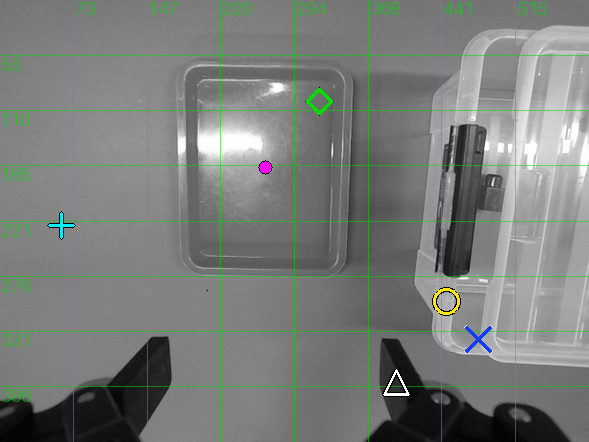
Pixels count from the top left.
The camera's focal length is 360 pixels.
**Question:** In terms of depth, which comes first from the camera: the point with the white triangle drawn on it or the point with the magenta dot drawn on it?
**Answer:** point with the white triangle drawn on it

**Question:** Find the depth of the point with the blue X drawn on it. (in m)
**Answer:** 0.479

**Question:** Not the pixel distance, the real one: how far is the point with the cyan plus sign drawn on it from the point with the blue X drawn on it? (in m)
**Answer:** 0.666

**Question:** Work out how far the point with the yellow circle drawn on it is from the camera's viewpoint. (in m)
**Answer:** 0.438

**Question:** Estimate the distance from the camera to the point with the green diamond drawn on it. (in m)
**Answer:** 0.559

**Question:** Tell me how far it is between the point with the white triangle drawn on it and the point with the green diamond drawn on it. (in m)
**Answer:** 0.501

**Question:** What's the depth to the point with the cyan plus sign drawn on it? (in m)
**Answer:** 0.589

